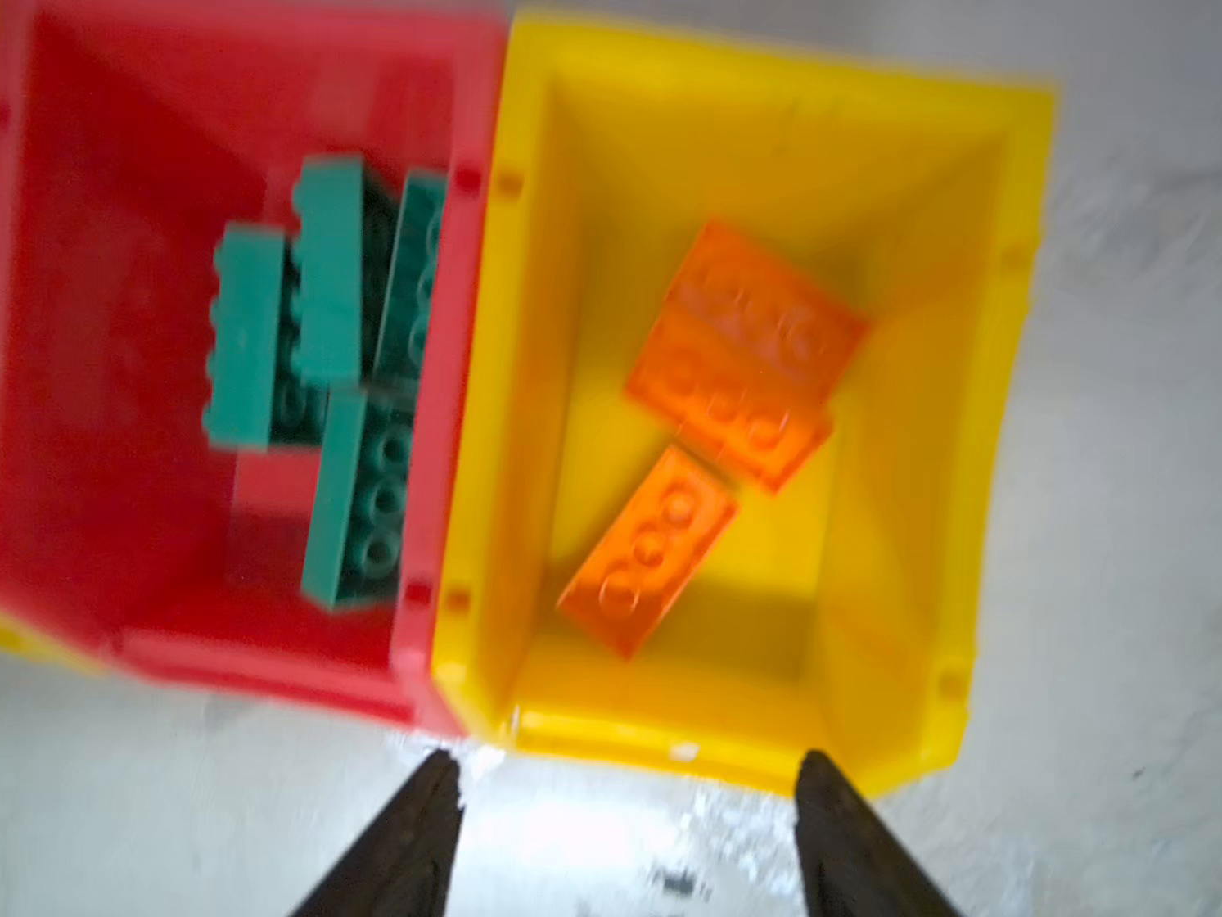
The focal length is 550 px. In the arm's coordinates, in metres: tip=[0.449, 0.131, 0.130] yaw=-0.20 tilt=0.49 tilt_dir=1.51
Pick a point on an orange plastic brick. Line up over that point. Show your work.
Orange plastic brick: pixel (632, 578)
Going straight down, the gripper lands at: (639, 647)
Error right in the image ≈ -0.003 m
Error up in the image ≈ 0.023 m
Image right, in the arm's axes = (cos(yaw), sin(yaw)) = (cos(-0.20), sin(-0.20)) = (0.980, -0.199)
Image up, in the arm's axes = (-sin(yaw), cos(yaw)) = (0.199, 0.980)
Move = error right × image right + error up × image up = -0.003 × (0.980, -0.199) + 0.023 × (0.199, 0.980) = (0.002, 0.023) m
Goal = tip + move = (0.449, 0.131) + (0.002, 0.023) = (0.451, 0.154) m
Length of the move = √(0.002² + 0.023²) = 0.023 m
Lined up to begin with (within 0.02 m)? 0.023 ≥ 0.02, so no
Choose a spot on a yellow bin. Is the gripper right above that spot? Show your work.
Yellow bin: pixel (877, 169)
Going straight down, the gripper lands at: (639, 647)
Error right in the image ≈ 0.061 m
Error up in the image ≈ 0.126 m
Image right, in the arm's axes = (cos(yaw), sin(yaw)) = (cos(-0.20), sin(-0.20)) = (0.980, -0.199)
Image up, in the arm's axes = (-sin(yaw), cos(yaw)) = (0.199, 0.980)
Move = error right × image right + error up × image up = 0.061 × (0.980, -0.199) + 0.126 × (0.199, 0.980) = (0.085, 0.111) m
Goal = tip + move = (0.449, 0.131) + (0.085, 0.111) = (0.534, 0.242) m
Length of the move = √(0.085² + 0.111²) = 0.140 m
Lined up (within 0.02 m)? 0.140 ≥ 0.02, so no
